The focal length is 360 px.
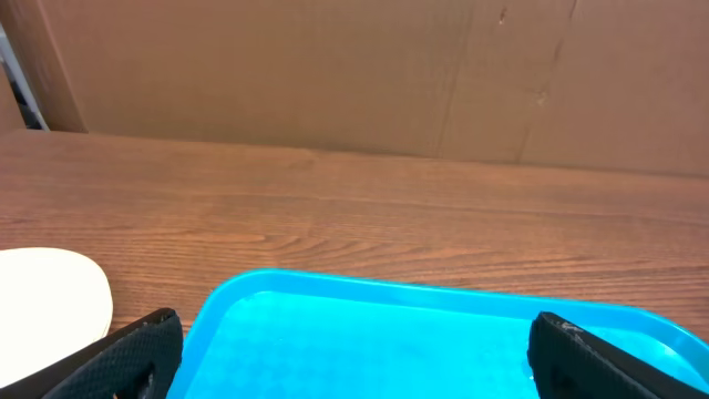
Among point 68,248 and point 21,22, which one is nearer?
point 68,248

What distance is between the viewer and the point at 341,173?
54.8cm

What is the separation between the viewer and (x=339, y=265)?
1.208ft

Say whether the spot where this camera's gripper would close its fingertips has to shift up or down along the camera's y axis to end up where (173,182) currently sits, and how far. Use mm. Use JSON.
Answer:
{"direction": "up", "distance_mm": 58}

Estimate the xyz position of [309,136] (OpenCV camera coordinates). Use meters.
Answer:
(-0.081, -0.110, 0.624)

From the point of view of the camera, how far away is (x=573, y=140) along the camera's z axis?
0.611 m

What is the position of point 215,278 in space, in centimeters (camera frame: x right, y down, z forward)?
(-13.2, 7.4, 33.7)

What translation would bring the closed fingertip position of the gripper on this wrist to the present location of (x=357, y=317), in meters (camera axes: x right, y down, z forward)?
(0.002, 0.066, 0.212)

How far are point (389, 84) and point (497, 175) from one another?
0.229 m

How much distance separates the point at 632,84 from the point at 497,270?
424 mm

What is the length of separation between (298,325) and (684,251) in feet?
1.560

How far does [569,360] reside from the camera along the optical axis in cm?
7.8

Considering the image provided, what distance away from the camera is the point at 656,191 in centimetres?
58.2

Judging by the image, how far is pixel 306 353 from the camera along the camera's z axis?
27.3cm

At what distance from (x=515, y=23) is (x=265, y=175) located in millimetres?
422

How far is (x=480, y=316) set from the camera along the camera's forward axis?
31.9 centimetres

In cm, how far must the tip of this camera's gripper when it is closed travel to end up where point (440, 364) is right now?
21.1

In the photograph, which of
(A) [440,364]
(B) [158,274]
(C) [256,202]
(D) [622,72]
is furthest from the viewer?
(D) [622,72]

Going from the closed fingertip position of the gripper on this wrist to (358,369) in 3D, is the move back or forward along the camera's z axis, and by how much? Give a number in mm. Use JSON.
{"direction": "forward", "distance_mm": 169}

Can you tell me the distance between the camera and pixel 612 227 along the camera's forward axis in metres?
0.472

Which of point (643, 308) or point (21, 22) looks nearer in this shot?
point (643, 308)

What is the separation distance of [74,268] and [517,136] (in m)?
0.617

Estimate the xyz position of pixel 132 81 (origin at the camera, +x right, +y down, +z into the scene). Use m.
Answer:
(-0.384, -0.204, 0.612)

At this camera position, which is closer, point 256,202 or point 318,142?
point 256,202

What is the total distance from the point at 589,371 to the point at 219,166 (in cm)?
53.7

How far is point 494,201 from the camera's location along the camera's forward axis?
0.511 metres

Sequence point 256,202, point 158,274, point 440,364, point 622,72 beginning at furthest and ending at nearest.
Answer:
point 622,72 > point 256,202 > point 158,274 > point 440,364
